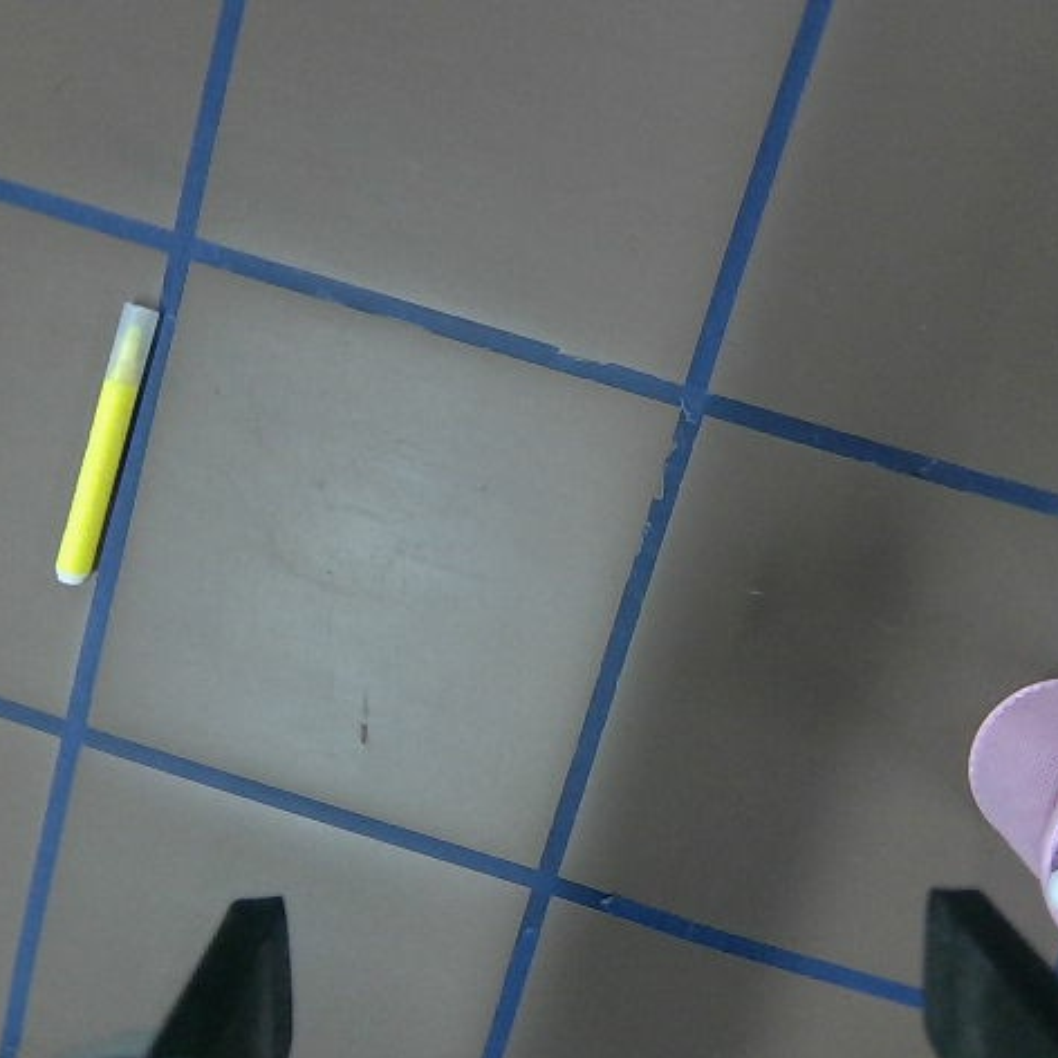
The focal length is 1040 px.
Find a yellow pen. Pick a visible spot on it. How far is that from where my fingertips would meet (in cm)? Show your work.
Where the fingertips would meet: pixel (600, 914), depth ≈ 16.0 cm
Yellow pen: pixel (137, 323), depth ≈ 46.9 cm
Forward = object depth - fingertip depth = 46.9 - 16.0 = 30.9 cm
Right of the fingertips ≈ -18.4 cm
Down from the fingertips ≈ -15.6 cm
Straight-line distance = sqrt(forward^2 + right^2 + down^2) = sqrt(30.9^2 + (-18.4)^2 + (-15.6)^2) = 39.2 cm
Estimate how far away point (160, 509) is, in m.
0.491
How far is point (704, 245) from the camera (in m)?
0.448
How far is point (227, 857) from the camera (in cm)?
51.4
